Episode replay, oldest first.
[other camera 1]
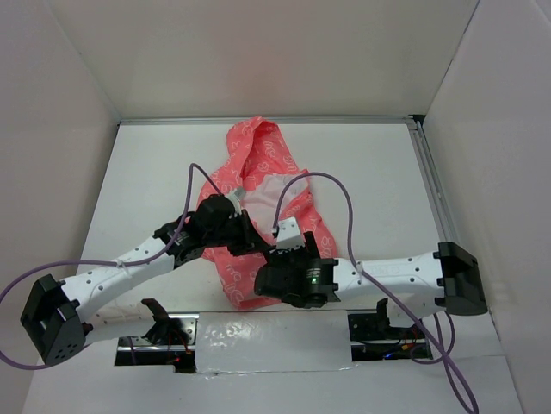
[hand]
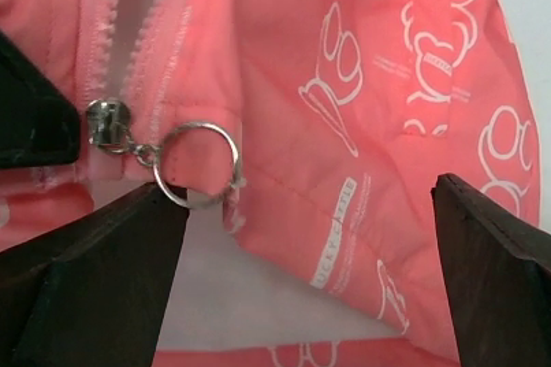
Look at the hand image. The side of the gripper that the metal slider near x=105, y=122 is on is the left.
